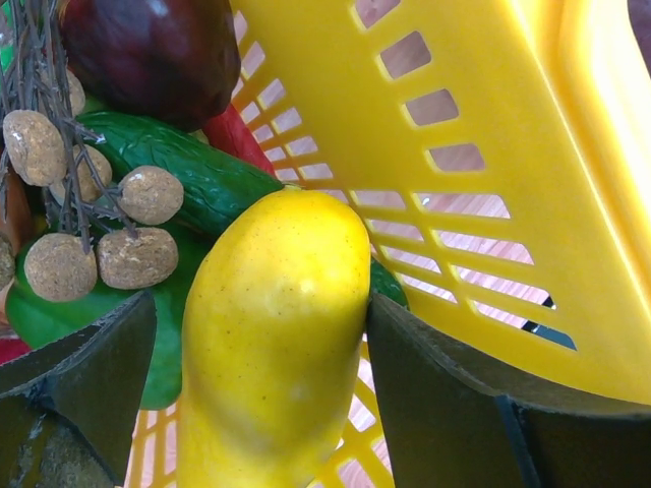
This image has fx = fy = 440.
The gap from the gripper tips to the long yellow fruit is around 0.027 meters.
